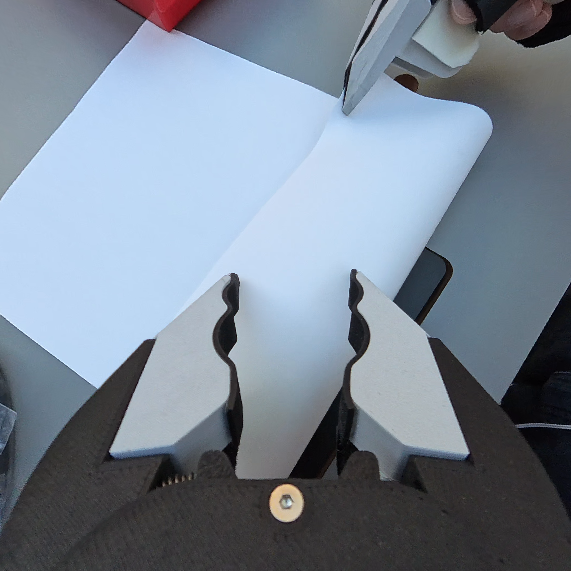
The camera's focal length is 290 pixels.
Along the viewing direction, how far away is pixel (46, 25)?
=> 303 mm
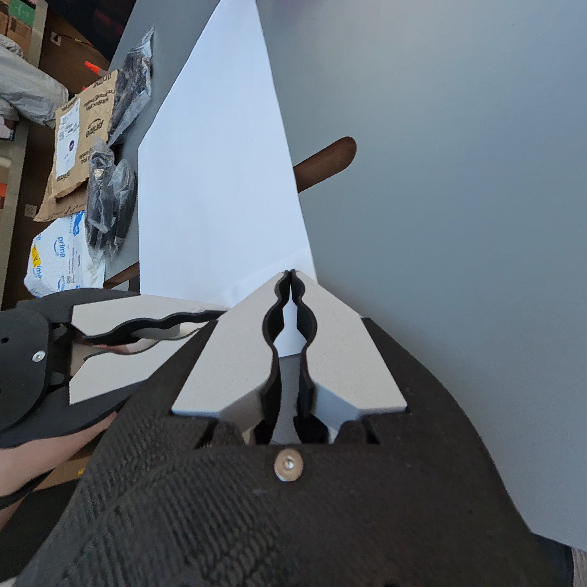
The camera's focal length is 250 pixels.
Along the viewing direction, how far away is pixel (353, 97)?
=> 142 mm
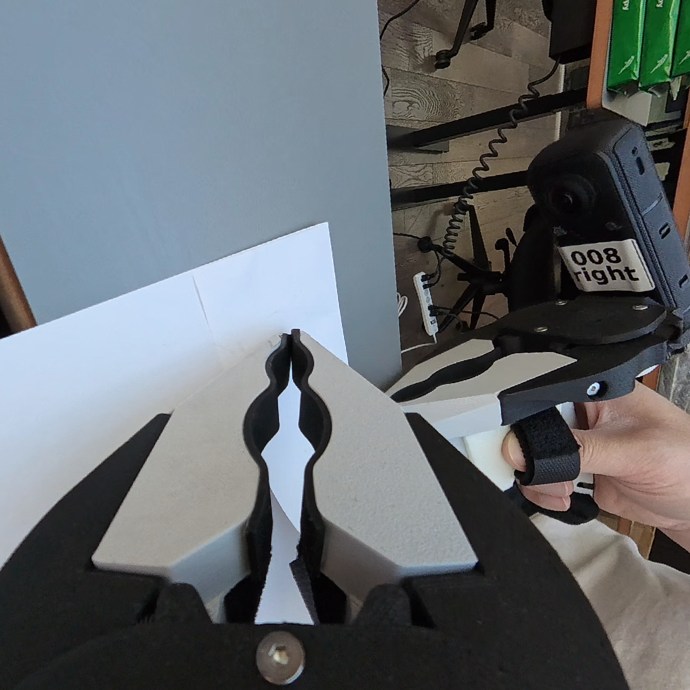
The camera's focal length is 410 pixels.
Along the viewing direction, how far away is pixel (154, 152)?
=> 108 mm
